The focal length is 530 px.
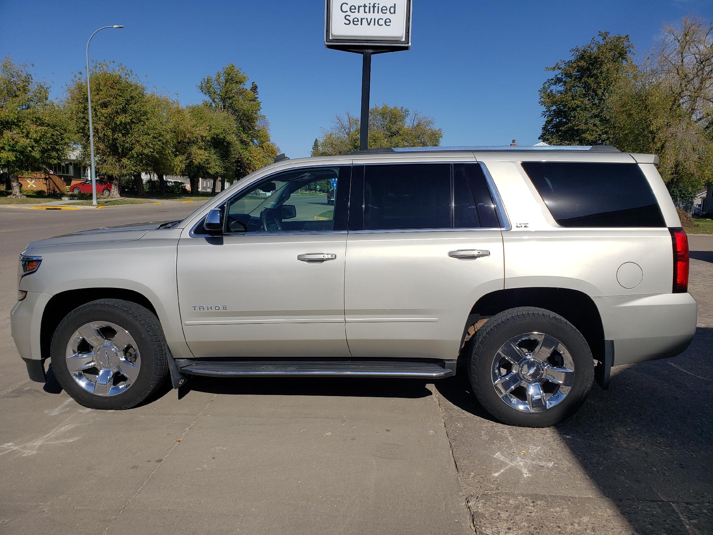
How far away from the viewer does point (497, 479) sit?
126 inches

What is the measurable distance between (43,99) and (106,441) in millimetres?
36449

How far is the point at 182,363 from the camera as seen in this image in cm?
405

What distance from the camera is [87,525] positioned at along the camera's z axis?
2766 mm

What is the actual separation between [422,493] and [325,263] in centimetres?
165

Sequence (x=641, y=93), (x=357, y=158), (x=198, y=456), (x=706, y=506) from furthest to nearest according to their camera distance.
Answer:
1. (x=641, y=93)
2. (x=357, y=158)
3. (x=198, y=456)
4. (x=706, y=506)

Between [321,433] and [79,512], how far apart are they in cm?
157

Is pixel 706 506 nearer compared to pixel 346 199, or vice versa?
pixel 706 506

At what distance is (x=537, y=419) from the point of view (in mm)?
3861

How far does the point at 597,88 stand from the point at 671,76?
18437 mm

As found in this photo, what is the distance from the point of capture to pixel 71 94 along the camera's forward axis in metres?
36.4

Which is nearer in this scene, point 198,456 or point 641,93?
point 198,456

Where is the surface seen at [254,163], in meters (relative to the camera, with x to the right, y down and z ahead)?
(-13.52, -13.82, 70.19)

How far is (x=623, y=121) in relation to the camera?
2498cm

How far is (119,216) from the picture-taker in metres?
24.7

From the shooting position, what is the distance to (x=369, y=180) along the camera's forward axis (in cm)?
405

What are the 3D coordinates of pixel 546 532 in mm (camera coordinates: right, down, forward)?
(975, 1359, 2701)

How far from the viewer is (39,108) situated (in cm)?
3272

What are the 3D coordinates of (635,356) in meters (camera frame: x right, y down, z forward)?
(2.03, 0.64, 3.83)

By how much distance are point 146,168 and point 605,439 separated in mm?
43918

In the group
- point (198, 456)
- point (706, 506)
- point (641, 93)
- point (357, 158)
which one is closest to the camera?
point (706, 506)

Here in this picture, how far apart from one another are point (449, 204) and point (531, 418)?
169cm

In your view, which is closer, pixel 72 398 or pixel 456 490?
pixel 456 490
